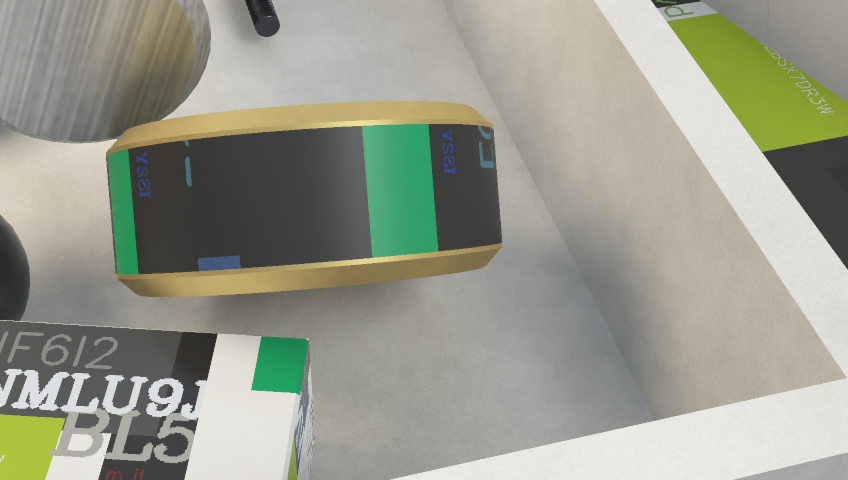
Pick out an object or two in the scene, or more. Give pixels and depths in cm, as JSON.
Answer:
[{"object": "can", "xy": [303, 197], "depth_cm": 21.1}]

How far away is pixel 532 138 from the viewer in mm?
314

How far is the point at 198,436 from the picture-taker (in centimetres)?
21.2

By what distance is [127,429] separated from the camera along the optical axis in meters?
0.21

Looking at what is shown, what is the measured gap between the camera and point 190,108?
336 mm

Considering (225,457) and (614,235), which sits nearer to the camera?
(225,457)

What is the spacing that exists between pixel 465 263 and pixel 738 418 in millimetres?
72

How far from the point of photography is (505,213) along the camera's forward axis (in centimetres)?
31.0

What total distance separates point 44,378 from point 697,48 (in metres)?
0.24

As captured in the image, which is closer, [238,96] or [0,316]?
[0,316]

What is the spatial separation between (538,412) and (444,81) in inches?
4.94

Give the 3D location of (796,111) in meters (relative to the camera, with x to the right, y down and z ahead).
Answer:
(0.115, -0.040, 0.350)

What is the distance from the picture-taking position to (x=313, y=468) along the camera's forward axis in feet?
0.82

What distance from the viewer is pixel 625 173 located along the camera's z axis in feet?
0.84

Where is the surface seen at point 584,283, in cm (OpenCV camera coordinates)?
(4.1, 1.1, 29.3)

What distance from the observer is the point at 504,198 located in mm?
314

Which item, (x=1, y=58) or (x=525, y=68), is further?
(x=525, y=68)
